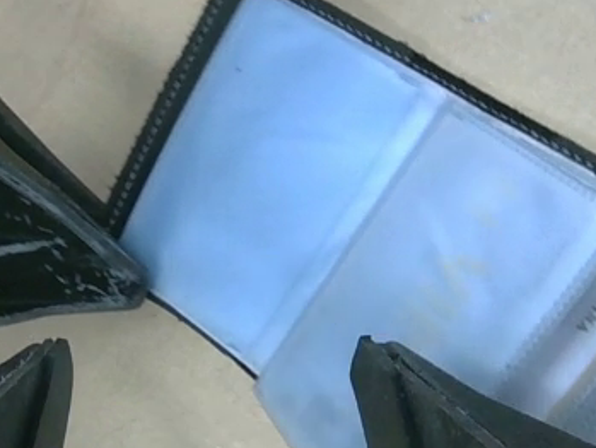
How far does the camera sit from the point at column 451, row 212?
181 millimetres.
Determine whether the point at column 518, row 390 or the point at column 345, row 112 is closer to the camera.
The point at column 518, row 390.
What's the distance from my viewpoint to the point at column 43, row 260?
197 millimetres.
